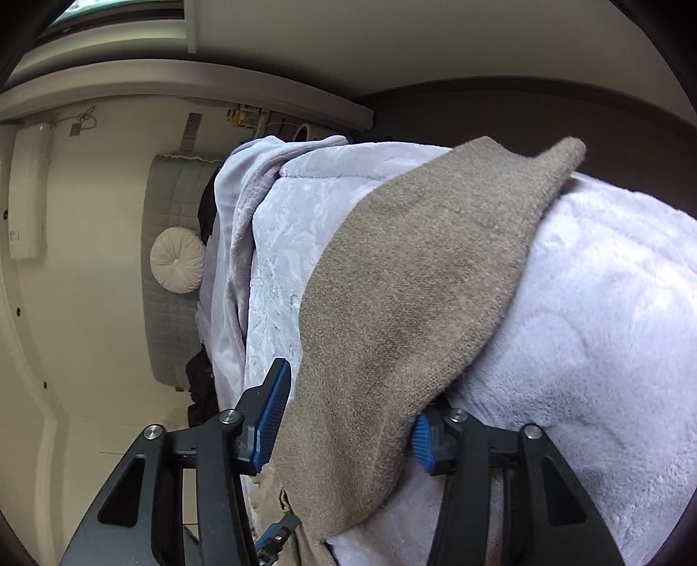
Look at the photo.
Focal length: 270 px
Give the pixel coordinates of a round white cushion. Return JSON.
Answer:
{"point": [177, 260]}
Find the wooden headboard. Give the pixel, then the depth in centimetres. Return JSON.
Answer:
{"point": null, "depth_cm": null}
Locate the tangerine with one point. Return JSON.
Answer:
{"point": null}
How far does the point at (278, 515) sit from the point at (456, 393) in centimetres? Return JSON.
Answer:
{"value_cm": 40.1}
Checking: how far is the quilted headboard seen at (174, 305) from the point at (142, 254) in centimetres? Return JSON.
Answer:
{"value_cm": 39.3}
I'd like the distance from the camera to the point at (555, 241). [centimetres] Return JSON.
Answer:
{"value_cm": 6.8}
